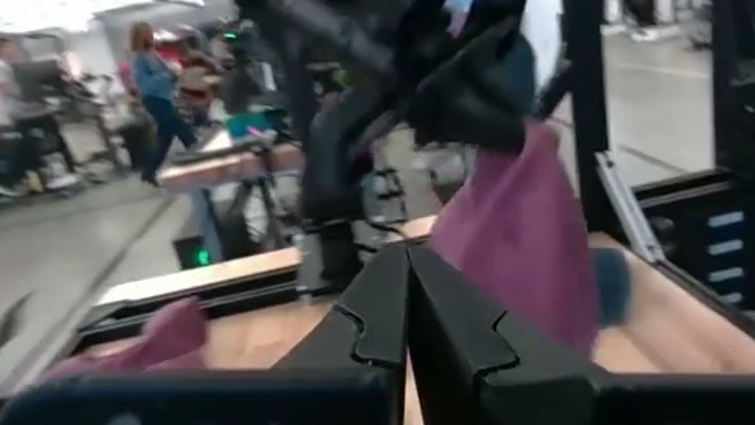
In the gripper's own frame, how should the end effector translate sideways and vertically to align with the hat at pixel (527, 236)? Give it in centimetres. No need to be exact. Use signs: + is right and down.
8, 6
